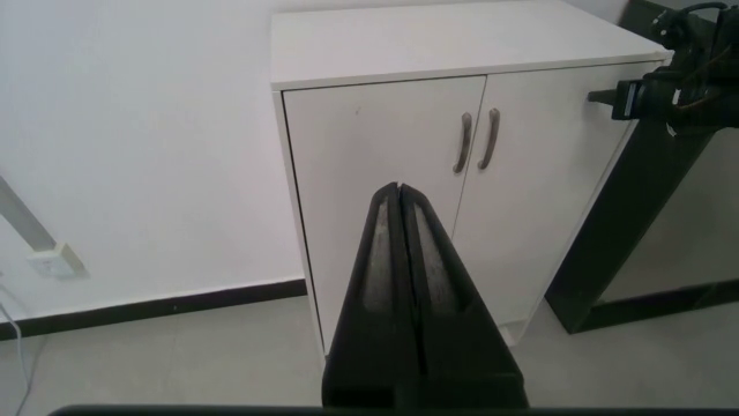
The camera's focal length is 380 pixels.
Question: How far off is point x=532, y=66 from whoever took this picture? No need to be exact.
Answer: approx. 45 cm

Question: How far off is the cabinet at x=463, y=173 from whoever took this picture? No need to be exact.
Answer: approx. 55 cm

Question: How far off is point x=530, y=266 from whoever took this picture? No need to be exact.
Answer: approx. 76 cm

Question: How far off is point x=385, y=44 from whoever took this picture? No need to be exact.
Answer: approx. 49 cm

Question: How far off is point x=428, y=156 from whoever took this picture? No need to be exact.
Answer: approx. 51 cm

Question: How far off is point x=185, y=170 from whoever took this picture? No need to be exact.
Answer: approx. 78 cm

